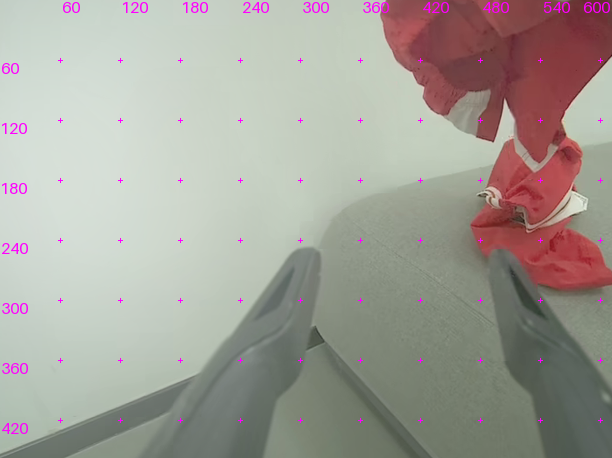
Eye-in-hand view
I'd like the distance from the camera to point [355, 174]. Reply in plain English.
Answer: The camera depth at point [355, 174] is 74.3 centimeters.
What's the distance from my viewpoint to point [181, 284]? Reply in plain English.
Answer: The range from the camera to point [181, 284] is 68.1 centimeters.
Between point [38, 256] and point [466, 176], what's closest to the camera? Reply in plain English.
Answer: Comparing point [38, 256] and point [466, 176], the smaller distance from the camera belongs to point [38, 256].
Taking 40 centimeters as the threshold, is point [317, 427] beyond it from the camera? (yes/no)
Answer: Yes
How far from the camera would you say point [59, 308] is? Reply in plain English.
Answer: Point [59, 308] lies at roughly 61.4 centimeters from the camera.
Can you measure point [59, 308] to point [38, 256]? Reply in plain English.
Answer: The straight-line distance between point [59, 308] and point [38, 256] is 7.9 centimeters.
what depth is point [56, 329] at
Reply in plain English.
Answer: Point [56, 329] is at a depth of 62.3 centimeters.
